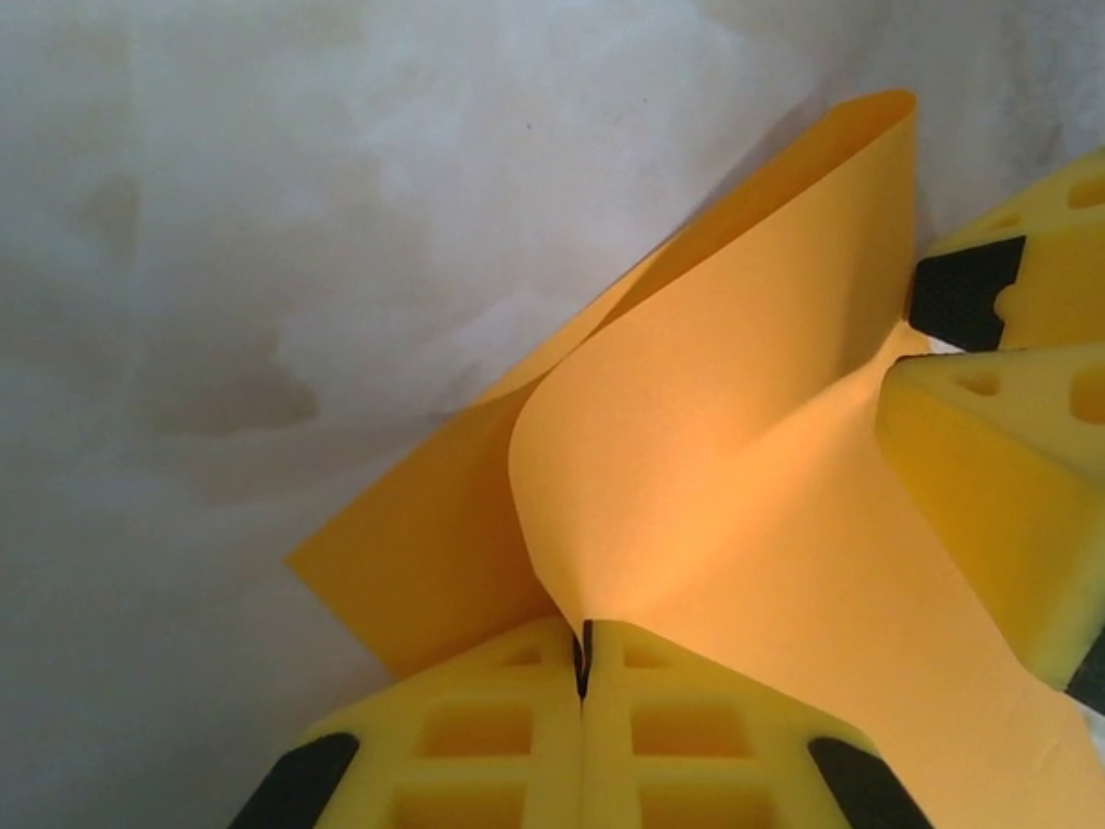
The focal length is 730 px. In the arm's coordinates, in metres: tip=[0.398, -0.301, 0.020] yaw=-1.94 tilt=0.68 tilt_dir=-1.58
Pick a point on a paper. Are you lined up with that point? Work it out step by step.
Paper: pixel (686, 470)
Spot straight below the gripper: (571, 649)
Gap right in the picture ≈ 0.017 m
Gap up in the picture ≈ 0.022 m
Picture right, in the arm's axes = (cos(yaw), sin(yaw)) = (cos(-1.94), sin(-1.94)) = (-0.361, -0.933)
Picture up, in the arm's axes = (-sin(yaw), cos(yaw)) = (0.933, -0.361)
Move = gap right × picture right + gap up × picture up = 0.017 × (-0.361, -0.933) + 0.022 × (0.933, -0.361) = (0.014, -0.024) m
Target = tip + move = (0.398, -0.301) + (0.014, -0.024) = (0.412, -0.325) m
Distance to move = √(0.014² + (-0.024)²) = 0.028 m
Lined up (within 0.02 m)? 0.028 ≥ 0.02, so no
